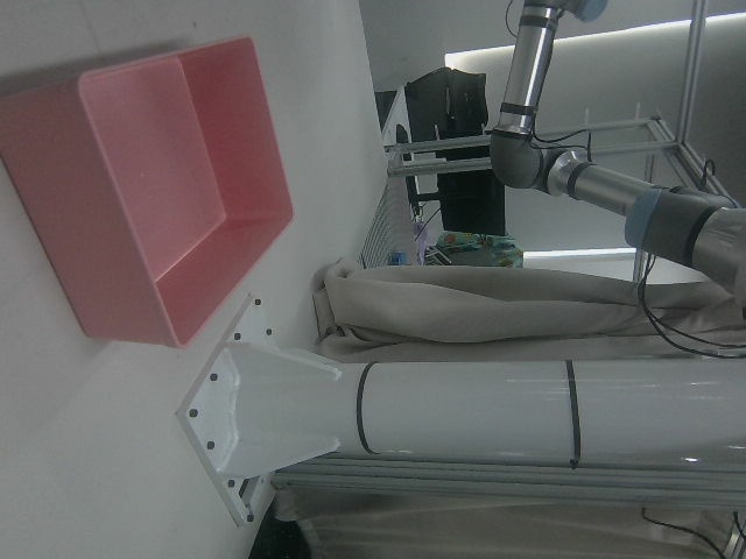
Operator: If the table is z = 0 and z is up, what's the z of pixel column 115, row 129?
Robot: ~0.000m
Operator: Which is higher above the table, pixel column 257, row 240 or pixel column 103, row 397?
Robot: pixel column 257, row 240
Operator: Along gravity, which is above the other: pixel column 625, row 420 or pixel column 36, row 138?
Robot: pixel column 625, row 420
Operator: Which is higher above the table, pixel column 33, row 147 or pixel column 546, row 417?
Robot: pixel column 546, row 417
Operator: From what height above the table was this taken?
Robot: ~0.386m
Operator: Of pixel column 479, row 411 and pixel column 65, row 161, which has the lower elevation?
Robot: pixel column 65, row 161
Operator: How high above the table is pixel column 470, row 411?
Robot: ~0.335m
